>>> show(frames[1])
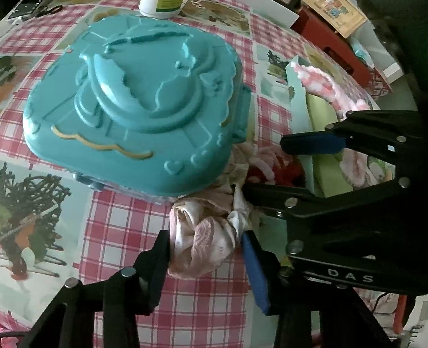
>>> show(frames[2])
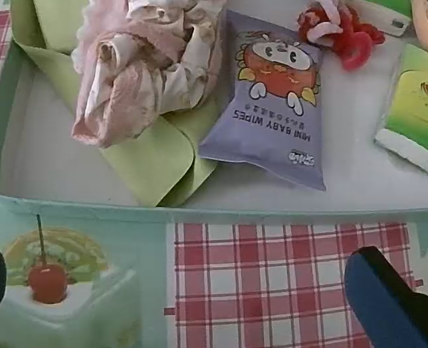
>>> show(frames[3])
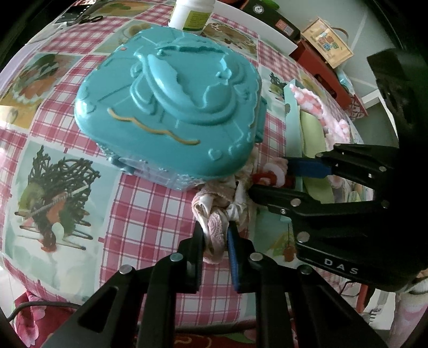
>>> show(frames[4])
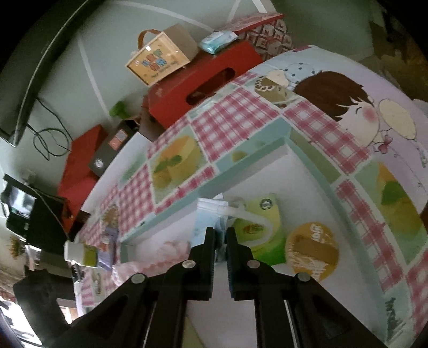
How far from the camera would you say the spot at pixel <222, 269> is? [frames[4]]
0.159 m.

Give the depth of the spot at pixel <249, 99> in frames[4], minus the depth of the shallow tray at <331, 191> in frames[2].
0.040 m.

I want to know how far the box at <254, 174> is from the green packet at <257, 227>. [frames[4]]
0.070 m.

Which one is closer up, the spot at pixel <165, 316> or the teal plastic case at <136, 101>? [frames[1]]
The teal plastic case at <136, 101>.

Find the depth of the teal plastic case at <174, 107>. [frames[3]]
0.048 m.

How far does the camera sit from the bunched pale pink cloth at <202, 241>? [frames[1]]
0.103 m.

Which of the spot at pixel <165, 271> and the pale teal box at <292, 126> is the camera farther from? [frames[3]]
The pale teal box at <292, 126>.

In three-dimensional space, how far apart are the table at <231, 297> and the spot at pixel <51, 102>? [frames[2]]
0.137 m.

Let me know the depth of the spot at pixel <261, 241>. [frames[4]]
0.128 m.

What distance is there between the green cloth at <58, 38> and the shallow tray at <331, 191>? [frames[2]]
0.160 m.

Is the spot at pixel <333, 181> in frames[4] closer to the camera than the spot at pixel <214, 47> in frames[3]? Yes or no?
No.

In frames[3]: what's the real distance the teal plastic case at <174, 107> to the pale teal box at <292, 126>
0.185 m.

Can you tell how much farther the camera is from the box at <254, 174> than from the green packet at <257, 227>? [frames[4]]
0.049 m.

